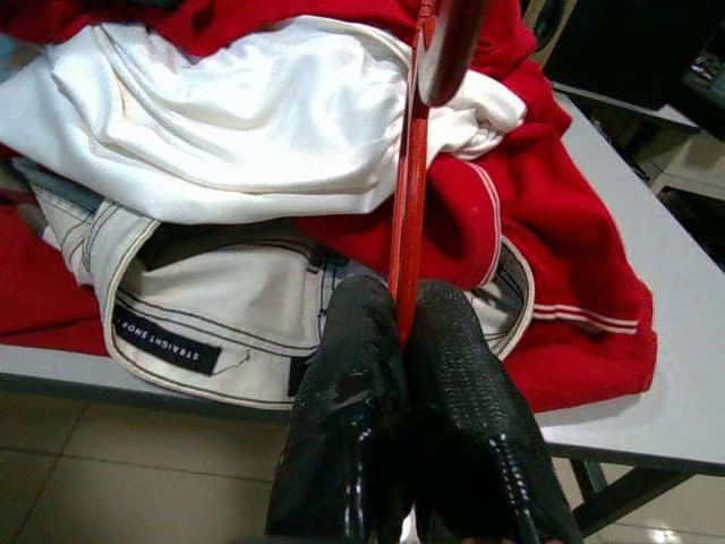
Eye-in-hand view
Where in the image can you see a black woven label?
165,341
